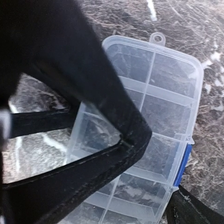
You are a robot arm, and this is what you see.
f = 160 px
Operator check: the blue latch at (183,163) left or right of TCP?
right

